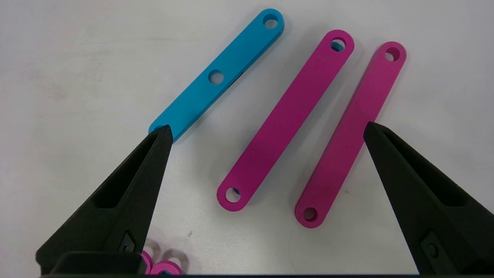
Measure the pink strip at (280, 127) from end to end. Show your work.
Physical size ≈ 13.1 cm
Edges: (224, 208), (346, 33)
Size in pixels = √((346 − 224)² + (208 − 33)²) = 213 px
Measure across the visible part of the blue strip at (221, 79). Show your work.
Physical size ≈ 1.9 cm
Edges: (208, 66), (229, 87)
Size in pixels = √((229 − 208)² + (87 − 66)²) = 30 px
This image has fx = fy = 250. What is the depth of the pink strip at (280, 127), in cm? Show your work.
Distance from the camera = focal length × physical size ÷ size in pixels = 250 × 13.1 ÷ 213 = 15.4 cm
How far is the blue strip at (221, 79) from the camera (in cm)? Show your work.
Distance from the camera = focal length × physical size ÷ size in pixels = 250 × 1.9 ÷ 30 = 15.8 cm
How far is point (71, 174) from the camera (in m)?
0.172
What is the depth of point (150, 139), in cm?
11.1
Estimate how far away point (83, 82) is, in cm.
17.5
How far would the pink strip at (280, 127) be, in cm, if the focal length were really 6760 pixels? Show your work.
Distance from the camera = focal length × physical size ÷ size in pixels = 6760 × 13.1 ÷ 213 = 415.8 cm
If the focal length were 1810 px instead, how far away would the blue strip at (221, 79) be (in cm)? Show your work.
Distance from the camera = focal length × physical size ÷ size in pixels = 1810 × 1.9 ÷ 30 = 114.6 cm
